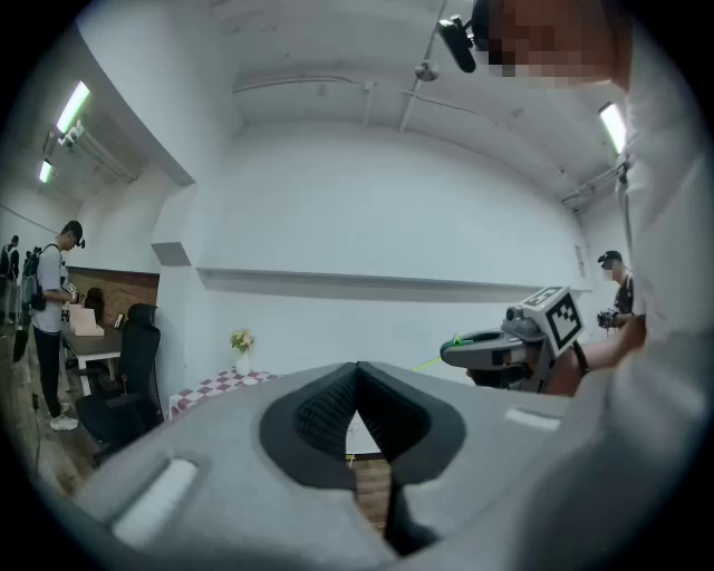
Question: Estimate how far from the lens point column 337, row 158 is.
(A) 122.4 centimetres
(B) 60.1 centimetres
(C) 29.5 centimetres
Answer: (A)

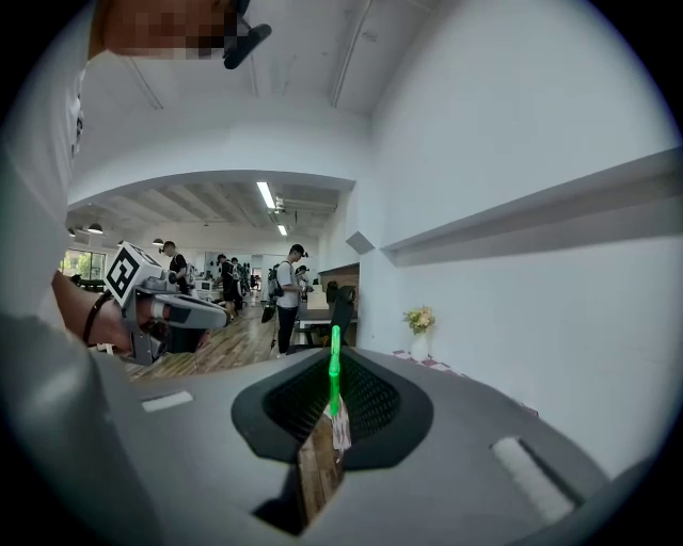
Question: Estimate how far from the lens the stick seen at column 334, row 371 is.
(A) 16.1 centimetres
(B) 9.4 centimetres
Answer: (B)

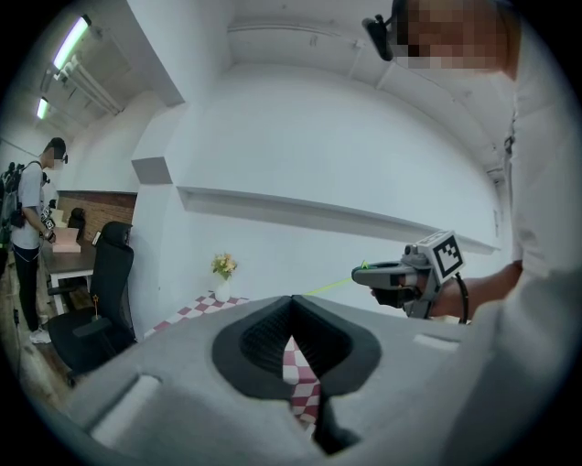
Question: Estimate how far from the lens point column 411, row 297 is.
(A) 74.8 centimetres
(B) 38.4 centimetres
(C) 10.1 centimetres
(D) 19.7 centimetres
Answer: (D)

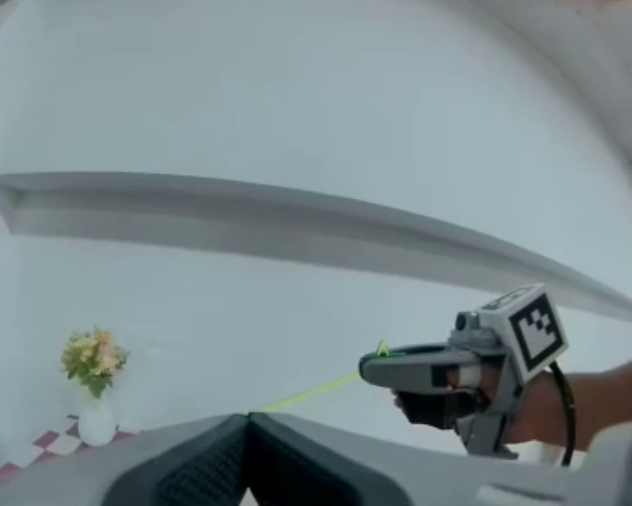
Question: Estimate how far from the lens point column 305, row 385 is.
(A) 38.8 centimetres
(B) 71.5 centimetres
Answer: (B)

